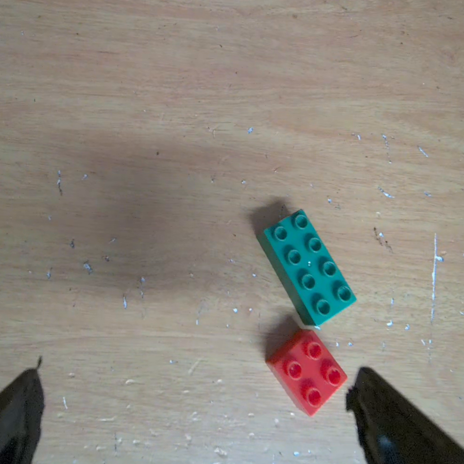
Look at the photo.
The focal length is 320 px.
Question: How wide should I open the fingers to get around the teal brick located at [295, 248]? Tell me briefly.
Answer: The true width of the teal brick located at [295, 248] is 35 mm.

